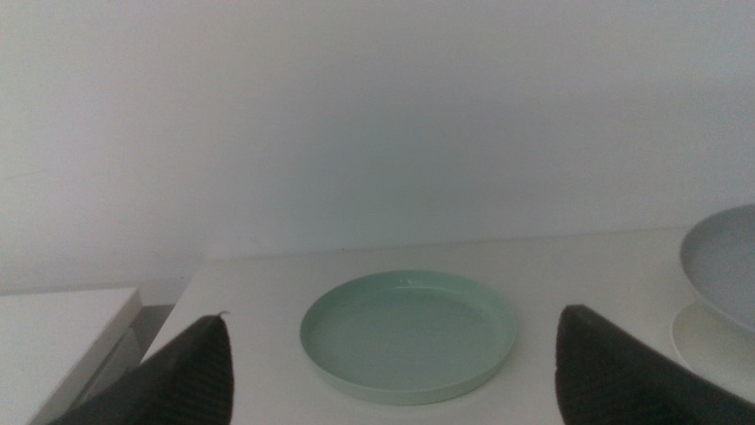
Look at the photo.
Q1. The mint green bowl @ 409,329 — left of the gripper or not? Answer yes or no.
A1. no

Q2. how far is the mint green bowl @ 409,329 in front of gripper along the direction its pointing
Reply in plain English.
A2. The remaining forward travel before the fingers are even with the mint green bowl @ 409,329 is 12in.

